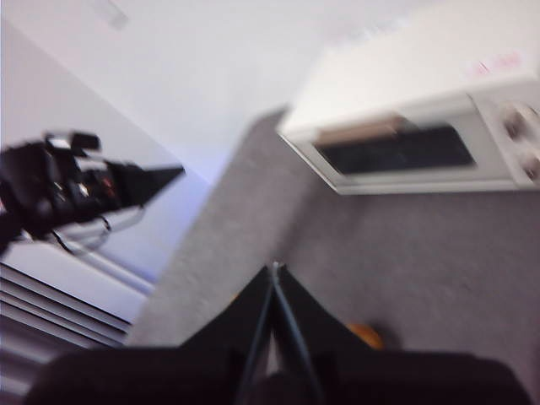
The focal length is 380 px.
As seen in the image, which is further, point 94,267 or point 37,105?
point 94,267

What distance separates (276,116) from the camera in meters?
1.144

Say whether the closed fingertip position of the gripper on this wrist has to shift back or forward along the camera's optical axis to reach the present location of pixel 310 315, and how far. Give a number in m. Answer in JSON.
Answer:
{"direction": "back", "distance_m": 0.039}

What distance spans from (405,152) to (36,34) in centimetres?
134.9

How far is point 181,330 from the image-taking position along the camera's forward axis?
816 mm

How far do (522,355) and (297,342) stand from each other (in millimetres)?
423

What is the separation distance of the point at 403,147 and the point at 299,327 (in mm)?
470

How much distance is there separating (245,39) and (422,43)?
591mm

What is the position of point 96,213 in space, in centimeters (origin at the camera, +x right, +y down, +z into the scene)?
(-21.4, 1.4, 45.5)

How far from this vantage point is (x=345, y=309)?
57.6cm

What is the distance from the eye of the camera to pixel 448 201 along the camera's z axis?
0.571 meters

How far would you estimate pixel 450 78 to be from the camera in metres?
0.410

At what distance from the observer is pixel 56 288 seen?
143.1 centimetres

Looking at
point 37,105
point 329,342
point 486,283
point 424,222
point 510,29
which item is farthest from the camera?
point 37,105

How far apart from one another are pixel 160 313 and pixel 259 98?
671mm

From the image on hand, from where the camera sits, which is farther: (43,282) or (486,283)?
(43,282)

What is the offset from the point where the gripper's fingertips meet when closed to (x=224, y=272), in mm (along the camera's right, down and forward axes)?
(-116, 130, 704)

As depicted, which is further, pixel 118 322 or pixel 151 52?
pixel 118 322

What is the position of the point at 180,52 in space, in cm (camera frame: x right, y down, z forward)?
(-28.3, -43.5, 111.8)

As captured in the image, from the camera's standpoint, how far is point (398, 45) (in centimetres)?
52.9

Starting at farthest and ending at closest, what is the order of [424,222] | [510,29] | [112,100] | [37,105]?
[112,100]
[37,105]
[424,222]
[510,29]

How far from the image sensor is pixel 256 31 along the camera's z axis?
36.98 inches

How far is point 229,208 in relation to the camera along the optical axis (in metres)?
0.994

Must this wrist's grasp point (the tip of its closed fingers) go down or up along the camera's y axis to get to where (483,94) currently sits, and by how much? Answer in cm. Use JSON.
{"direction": "up", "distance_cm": 13.3}

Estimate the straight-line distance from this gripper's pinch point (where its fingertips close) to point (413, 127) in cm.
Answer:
39.4

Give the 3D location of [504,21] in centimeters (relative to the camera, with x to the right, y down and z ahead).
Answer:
(24.5, -19.3, 40.9)

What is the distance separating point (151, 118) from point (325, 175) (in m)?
1.064
